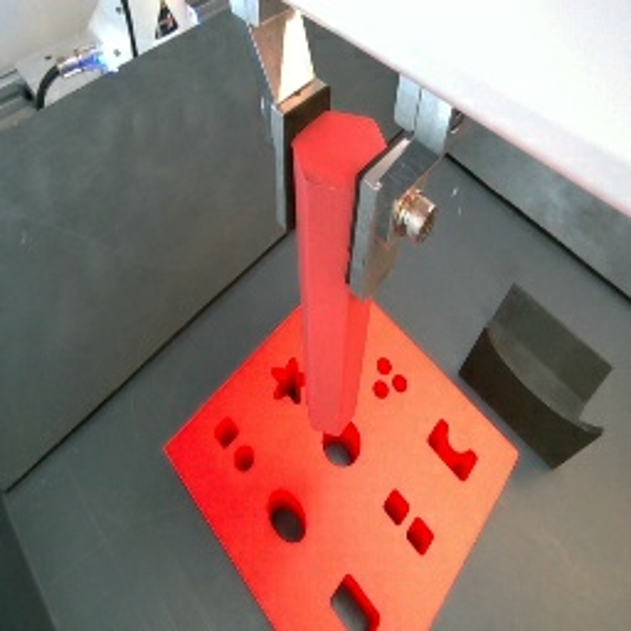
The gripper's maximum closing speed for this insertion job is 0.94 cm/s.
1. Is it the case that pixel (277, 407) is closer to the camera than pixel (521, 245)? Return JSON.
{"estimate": true}
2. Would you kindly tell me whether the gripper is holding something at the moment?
Yes, the gripper is holding a red peg.
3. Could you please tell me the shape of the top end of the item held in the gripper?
A hexagon
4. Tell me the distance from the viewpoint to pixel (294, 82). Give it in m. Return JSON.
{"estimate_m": 0.128}
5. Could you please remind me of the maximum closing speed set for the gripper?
0.94 cm/s
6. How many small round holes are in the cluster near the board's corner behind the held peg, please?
There are three small round holes in the cluster.
